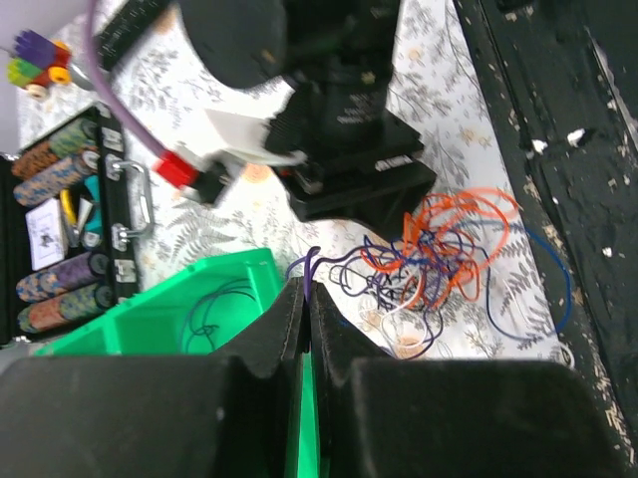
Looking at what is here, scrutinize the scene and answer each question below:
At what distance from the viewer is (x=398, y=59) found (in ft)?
1.232

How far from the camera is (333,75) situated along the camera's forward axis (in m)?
0.209

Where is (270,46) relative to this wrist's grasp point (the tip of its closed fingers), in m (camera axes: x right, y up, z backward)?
(-0.014, 0.090, 0.007)

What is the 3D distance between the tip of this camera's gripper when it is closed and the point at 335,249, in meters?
0.237

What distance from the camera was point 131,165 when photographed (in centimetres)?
50.8

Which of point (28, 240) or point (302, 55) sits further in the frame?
point (28, 240)

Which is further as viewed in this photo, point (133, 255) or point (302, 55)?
point (133, 255)

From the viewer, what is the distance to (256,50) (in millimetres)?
147

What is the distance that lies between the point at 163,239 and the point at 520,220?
39.7 cm

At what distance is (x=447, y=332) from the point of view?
1.087 ft

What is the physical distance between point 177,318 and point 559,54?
459 mm

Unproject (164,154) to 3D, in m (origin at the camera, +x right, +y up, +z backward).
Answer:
(-0.076, 0.046, -0.204)

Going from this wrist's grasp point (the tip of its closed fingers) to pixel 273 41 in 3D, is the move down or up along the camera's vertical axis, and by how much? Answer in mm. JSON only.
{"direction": "up", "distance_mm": 91}

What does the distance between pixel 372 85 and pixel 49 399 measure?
21.8 centimetres

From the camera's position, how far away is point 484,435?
0.030 metres

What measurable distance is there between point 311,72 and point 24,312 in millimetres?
547

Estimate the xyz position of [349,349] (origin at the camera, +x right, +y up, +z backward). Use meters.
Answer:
(0.008, -0.022, -0.082)

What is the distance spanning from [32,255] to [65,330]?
14.1 centimetres

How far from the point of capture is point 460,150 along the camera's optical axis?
1.121ft

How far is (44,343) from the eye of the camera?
58.1 cm

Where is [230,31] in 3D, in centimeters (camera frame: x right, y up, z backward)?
(-3.1, 8.1, -14.8)

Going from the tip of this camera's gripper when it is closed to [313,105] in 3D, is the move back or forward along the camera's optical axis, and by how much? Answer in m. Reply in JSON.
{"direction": "forward", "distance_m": 0.077}

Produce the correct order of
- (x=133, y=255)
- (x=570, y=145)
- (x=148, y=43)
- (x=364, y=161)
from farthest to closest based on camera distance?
1. (x=148, y=43)
2. (x=133, y=255)
3. (x=570, y=145)
4. (x=364, y=161)

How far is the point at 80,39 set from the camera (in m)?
0.623

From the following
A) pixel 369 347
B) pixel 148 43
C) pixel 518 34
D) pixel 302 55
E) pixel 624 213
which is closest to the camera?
pixel 369 347

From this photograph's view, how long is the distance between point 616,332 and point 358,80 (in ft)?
0.854

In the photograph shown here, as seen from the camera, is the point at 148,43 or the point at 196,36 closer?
the point at 196,36
